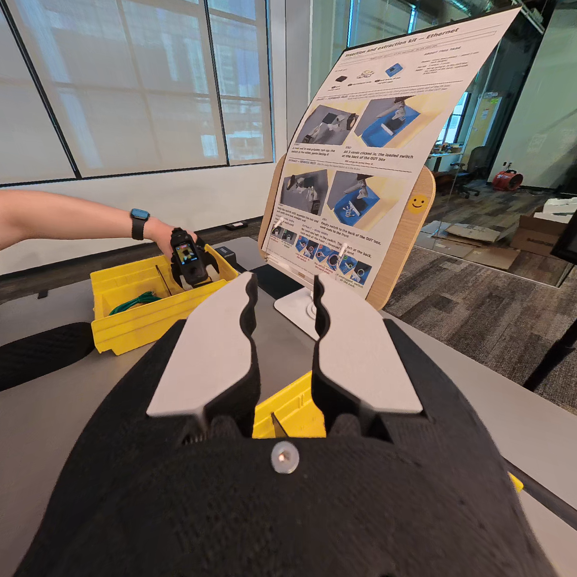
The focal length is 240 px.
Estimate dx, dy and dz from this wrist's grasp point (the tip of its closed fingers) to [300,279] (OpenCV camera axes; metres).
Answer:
(0.023, -0.009, 0.304)

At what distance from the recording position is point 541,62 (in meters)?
4.32

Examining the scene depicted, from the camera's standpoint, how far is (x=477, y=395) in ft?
1.34

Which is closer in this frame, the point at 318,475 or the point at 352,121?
the point at 318,475

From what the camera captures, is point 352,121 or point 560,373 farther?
point 560,373

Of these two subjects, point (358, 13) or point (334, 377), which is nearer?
point (334, 377)

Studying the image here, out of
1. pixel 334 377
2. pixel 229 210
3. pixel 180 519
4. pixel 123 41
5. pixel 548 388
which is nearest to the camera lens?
pixel 180 519

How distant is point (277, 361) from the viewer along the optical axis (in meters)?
0.47

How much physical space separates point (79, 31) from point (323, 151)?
2934 mm

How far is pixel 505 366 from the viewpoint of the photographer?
133.0cm

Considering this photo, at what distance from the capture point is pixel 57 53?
1919mm

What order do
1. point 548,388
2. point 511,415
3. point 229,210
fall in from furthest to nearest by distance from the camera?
point 229,210 → point 548,388 → point 511,415

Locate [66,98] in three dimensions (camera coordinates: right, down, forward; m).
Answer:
(-1.869, -1.603, 2.039)

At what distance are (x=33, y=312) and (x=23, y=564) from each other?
0.83 meters

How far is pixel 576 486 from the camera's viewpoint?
30.2 centimetres

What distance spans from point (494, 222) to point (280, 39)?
3.65m

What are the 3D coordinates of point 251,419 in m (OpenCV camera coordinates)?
(-0.045, 0.158, 0.292)

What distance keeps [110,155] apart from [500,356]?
352.7 cm

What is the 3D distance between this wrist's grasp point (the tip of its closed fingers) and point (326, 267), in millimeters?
295

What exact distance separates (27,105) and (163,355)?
3.12 metres

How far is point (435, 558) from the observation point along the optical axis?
0.125ft

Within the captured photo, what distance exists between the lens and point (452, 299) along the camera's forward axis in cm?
186.4

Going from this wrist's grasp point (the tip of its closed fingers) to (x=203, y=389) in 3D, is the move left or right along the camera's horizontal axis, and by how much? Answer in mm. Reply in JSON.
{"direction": "left", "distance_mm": 22}

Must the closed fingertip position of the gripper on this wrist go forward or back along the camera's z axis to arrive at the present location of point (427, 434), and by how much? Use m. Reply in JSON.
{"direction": "back", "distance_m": 0.087}

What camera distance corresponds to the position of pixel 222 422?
6.0 centimetres

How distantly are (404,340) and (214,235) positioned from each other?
3256 millimetres

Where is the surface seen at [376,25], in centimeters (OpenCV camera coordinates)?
(132.4, -394.6, 363.5)
